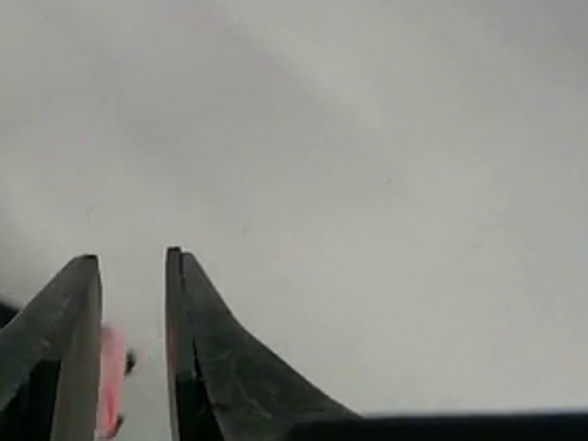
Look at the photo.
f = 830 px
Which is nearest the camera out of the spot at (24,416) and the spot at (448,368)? spot at (24,416)
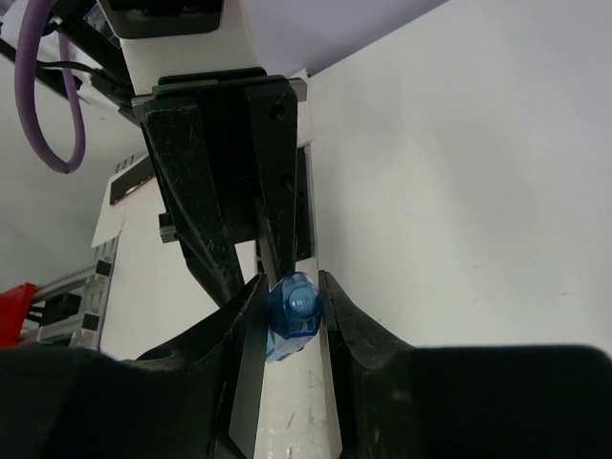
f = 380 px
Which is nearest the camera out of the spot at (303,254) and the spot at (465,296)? spot at (465,296)
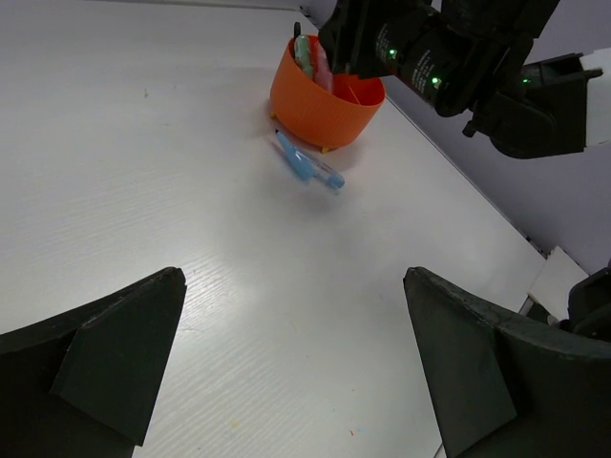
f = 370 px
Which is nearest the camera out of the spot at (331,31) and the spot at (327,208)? spot at (331,31)
